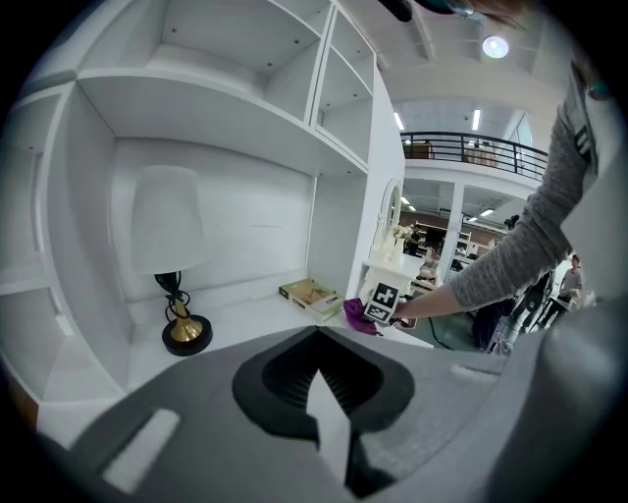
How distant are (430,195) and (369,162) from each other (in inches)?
197.55

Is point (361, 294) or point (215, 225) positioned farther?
point (361, 294)

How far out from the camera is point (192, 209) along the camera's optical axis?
0.21 meters

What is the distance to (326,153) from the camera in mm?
349

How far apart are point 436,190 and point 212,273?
503.1 centimetres

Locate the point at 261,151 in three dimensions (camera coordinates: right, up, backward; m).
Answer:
(-0.159, 0.295, -0.366)

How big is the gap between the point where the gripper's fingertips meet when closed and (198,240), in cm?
27.0

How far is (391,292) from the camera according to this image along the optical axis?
1.085 ft

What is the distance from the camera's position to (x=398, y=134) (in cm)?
129.0

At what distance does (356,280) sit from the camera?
49.99 inches

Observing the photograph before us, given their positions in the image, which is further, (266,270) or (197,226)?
(266,270)

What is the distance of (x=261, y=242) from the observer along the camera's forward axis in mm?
518

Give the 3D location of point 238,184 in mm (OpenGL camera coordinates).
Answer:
(-239, 214, -403)

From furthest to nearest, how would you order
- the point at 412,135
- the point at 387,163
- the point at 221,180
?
the point at 412,135 → the point at 387,163 → the point at 221,180

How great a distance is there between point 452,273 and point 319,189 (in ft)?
12.80

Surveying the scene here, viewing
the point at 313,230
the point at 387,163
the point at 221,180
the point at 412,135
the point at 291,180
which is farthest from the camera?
the point at 412,135

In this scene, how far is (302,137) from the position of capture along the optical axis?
0.894 feet

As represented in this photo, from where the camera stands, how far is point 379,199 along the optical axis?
1215 millimetres

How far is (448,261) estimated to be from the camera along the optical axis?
2.70 m

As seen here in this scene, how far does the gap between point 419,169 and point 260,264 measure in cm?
404.1

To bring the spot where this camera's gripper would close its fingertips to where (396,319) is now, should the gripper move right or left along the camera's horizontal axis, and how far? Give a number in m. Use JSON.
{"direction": "right", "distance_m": 0.208}

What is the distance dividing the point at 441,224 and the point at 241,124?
643.7 centimetres

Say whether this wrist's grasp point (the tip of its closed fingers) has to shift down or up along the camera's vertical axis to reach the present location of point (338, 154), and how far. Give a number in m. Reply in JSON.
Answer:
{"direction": "up", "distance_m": 0.314}

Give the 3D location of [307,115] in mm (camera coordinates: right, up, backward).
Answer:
(-18, 281, -236)

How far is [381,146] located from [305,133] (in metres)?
1.12

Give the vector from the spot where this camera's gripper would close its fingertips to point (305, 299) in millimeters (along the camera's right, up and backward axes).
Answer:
(-49, -118, -431)
